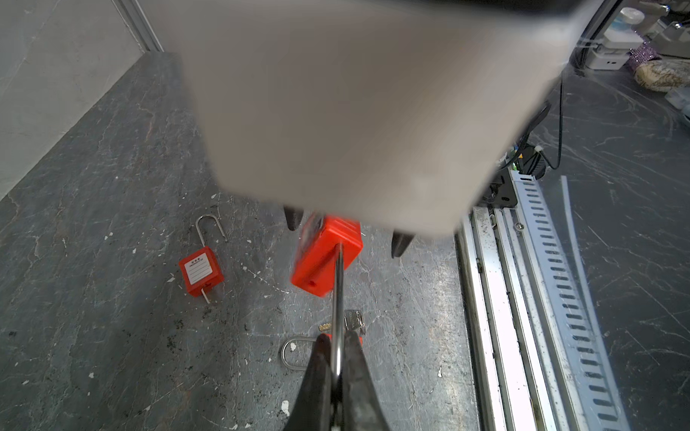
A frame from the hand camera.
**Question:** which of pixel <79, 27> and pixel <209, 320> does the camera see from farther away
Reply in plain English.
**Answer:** Between pixel <79, 27> and pixel <209, 320>, the object deeper in the scene is pixel <79, 27>.

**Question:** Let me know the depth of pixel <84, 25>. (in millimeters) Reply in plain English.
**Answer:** The camera is separated from pixel <84, 25> by 494 millimetres.

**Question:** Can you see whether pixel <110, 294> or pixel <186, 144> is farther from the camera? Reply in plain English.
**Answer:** From the camera's viewpoint, the farther of pixel <110, 294> and pixel <186, 144> is pixel <186, 144>.

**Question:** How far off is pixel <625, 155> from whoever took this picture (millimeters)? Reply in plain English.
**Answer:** The distance between the lens and pixel <625, 155> is 434 millimetres.

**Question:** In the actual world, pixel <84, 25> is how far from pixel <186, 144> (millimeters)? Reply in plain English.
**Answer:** The distance of pixel <84, 25> from pixel <186, 144> is about 351 millimetres.

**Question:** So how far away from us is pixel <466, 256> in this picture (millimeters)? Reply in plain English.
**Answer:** Pixel <466, 256> lies at roughly 347 millimetres from the camera.

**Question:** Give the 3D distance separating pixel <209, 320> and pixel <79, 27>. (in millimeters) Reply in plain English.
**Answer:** Straight-line distance, pixel <209, 320> to pixel <79, 27>: 630 millimetres.

